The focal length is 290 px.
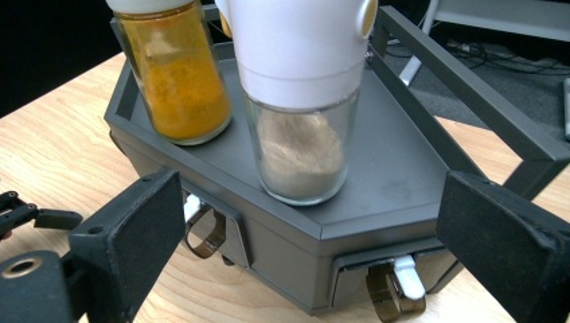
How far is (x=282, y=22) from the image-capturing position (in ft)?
0.33

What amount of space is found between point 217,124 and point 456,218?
16.8 cm

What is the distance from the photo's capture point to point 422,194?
175mm

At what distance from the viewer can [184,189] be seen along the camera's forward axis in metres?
0.19

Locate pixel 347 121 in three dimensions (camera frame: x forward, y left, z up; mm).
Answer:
(138, -30, 19)

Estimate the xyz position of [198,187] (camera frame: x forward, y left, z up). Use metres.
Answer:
(0.187, 0.055, -0.017)

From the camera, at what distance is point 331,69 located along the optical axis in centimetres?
11.2

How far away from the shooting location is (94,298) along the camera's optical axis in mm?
61

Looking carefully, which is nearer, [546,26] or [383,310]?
[383,310]

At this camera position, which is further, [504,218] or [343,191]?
[343,191]

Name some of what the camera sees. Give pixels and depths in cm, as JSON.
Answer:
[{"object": "white-capped jar", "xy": [300, 101], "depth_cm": 12.0}]

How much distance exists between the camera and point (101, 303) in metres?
0.06

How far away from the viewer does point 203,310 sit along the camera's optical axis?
0.754ft

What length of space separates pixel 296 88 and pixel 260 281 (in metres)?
0.18

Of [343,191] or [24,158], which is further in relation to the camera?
[24,158]

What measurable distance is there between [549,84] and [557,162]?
78.17 inches

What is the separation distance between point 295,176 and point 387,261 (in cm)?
6.6

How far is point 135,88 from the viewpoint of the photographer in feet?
0.85
